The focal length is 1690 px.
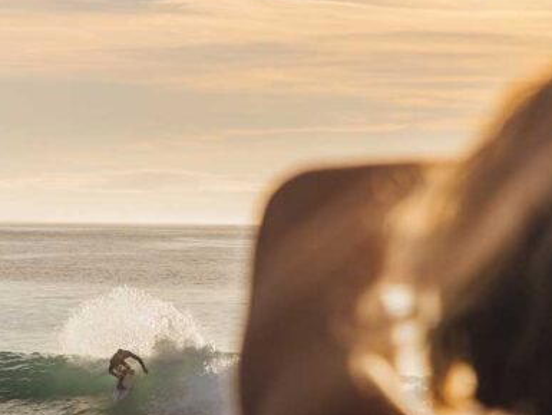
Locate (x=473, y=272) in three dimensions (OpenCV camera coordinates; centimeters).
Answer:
(13, 4, 115)

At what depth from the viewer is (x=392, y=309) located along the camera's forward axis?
1247 millimetres

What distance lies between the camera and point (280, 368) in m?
1.27

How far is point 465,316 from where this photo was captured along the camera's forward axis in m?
1.17

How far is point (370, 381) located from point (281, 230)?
0.17m

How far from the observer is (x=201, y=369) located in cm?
2501

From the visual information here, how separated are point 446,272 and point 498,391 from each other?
0.30 feet

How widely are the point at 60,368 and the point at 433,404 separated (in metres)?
26.5

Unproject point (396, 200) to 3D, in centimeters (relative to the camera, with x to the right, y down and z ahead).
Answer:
(9, -1, 130)

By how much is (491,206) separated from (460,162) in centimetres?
7

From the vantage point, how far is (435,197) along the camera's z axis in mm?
1221

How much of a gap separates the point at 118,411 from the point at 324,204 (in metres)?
21.9

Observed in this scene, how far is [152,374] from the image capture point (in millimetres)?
25276

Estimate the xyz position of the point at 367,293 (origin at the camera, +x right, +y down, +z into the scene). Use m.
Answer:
(0.07, 0.06, 1.27)

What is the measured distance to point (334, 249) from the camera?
130cm

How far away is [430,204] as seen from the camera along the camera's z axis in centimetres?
122

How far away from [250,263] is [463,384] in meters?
0.26

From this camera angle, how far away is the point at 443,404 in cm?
124
